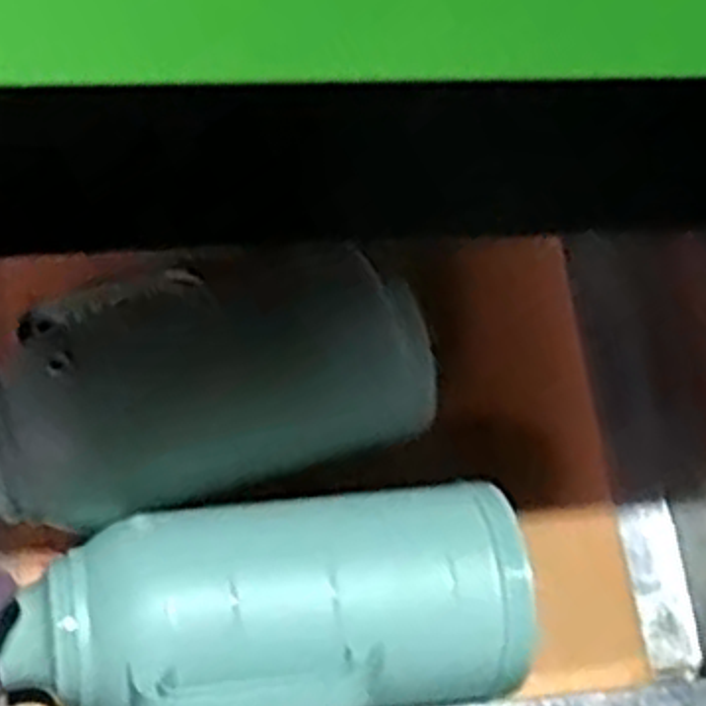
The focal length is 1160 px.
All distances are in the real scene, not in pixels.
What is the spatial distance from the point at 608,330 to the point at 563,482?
131mm

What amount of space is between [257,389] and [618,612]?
0.370 m

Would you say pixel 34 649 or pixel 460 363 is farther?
pixel 460 363

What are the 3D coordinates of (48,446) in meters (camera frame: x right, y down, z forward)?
(-0.212, 0.065, 0.795)

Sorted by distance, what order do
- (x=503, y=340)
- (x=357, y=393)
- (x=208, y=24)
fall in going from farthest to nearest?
(x=503, y=340) > (x=357, y=393) > (x=208, y=24)

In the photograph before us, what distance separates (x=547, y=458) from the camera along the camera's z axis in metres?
0.950

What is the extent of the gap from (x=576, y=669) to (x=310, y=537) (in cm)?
26.4

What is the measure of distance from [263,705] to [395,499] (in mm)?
186

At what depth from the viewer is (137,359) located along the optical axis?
799 millimetres

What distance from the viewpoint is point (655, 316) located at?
96.5 cm

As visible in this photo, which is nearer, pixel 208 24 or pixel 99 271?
pixel 208 24

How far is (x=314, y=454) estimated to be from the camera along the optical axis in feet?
2.761

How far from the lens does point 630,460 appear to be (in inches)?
39.46

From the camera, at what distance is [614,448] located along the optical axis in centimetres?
100.6

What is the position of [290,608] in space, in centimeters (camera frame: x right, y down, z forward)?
(-4.1, 16.8, 75.2)

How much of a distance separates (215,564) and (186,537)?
0.028m

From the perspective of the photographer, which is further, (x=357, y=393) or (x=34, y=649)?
(x=357, y=393)

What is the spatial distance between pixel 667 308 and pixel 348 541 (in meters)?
0.348

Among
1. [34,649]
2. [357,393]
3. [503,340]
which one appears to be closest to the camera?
[34,649]

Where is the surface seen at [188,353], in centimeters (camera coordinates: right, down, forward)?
(-11.4, 0.1, 80.2)

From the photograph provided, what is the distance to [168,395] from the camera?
803 millimetres

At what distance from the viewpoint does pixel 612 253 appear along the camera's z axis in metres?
0.958

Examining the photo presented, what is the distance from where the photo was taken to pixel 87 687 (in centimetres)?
72.1
